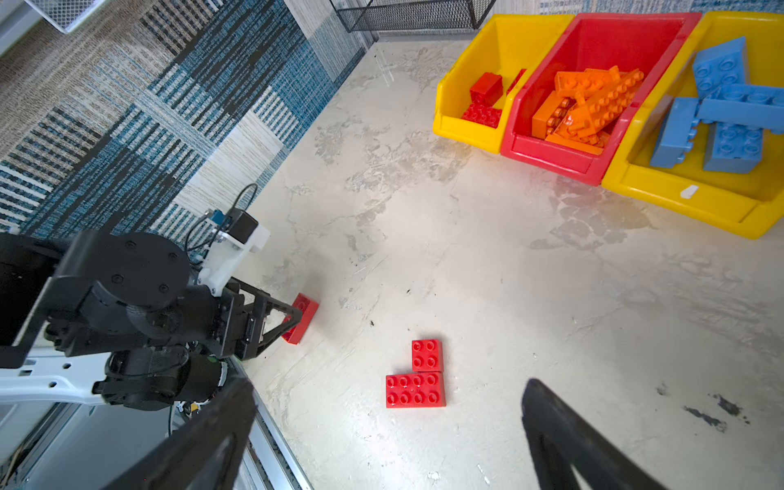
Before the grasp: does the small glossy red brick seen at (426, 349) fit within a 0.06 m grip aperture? Yep.
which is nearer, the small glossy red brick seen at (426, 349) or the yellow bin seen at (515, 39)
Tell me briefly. The small glossy red brick, I think.
